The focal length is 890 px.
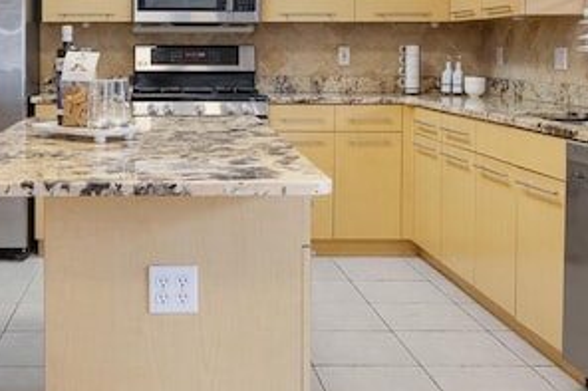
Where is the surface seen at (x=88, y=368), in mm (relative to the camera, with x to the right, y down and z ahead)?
(-448, 378, 1924)

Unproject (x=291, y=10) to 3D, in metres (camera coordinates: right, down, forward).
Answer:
(-0.02, -1.07, 5.14)

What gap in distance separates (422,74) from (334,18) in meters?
0.73

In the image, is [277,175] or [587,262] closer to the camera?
[277,175]

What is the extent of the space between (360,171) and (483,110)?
1087mm

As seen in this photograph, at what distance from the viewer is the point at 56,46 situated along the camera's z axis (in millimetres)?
5212

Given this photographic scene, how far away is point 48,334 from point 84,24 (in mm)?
3680

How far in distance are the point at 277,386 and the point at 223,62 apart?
356 centimetres

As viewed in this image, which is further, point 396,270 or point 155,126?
point 396,270

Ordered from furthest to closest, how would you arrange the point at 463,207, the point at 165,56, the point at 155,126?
the point at 165,56
the point at 463,207
the point at 155,126

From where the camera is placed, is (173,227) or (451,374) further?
(451,374)

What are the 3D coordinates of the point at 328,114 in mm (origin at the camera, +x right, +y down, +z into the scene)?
(186, -448, 4929)

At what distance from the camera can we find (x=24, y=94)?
4.58 metres

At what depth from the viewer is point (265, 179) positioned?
1733mm

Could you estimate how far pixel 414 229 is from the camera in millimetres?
5014

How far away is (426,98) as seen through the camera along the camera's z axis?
16.4 ft

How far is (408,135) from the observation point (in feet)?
16.3

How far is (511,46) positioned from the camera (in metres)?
5.20

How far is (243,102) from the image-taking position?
16.1 feet

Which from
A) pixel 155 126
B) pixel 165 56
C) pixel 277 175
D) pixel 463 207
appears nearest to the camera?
pixel 277 175

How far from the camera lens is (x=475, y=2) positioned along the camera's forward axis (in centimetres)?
483

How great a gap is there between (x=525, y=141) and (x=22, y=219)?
2.62 metres

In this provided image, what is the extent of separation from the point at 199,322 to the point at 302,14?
347cm
